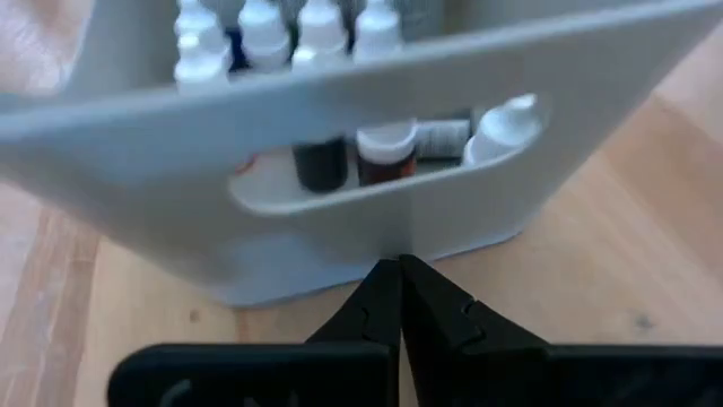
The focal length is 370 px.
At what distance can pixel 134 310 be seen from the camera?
11.9 centimetres

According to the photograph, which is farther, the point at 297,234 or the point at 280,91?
the point at 297,234

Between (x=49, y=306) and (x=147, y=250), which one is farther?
(x=49, y=306)

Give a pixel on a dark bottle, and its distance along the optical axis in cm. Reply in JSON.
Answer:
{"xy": [320, 166], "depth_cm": 12.9}

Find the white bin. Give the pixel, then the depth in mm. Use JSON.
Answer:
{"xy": [373, 170], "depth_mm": 111}

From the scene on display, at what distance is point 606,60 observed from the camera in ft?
0.21

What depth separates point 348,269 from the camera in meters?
0.11

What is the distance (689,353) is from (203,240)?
7.8 cm

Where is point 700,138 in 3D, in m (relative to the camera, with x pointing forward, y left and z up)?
(0.158, -0.146, 0.029)

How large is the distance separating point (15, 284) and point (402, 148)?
0.459 ft

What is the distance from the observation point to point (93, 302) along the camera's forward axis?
4.76 inches

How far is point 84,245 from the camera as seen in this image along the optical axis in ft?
0.44

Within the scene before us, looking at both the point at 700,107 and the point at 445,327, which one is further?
the point at 700,107

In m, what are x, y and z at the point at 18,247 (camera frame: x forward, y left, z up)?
(0.134, 0.127, -0.015)

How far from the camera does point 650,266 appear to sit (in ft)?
0.41

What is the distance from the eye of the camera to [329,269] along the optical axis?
10.7 cm

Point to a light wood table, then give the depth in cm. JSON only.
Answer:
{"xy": [611, 260], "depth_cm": 12.5}

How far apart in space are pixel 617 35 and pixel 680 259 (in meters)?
0.10

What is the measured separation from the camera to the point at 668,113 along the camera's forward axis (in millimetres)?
168

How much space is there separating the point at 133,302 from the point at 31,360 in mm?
31
